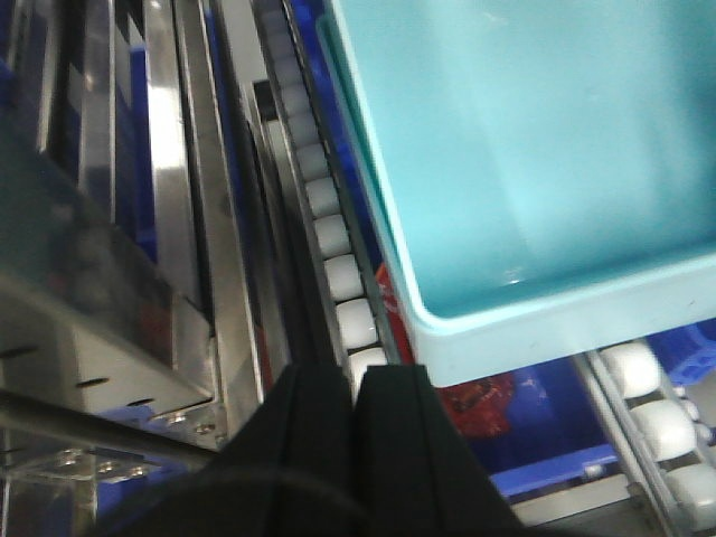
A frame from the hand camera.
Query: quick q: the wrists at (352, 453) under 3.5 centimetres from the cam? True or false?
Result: False
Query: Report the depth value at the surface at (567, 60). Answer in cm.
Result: 35.0 centimetres
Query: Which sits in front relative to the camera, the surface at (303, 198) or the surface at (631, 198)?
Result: The surface at (631, 198)
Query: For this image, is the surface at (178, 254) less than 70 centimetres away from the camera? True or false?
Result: True
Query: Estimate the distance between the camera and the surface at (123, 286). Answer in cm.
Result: 20.5 centimetres
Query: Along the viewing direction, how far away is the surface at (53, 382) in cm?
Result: 20.3 centimetres
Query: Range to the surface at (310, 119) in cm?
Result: 46.3 centimetres
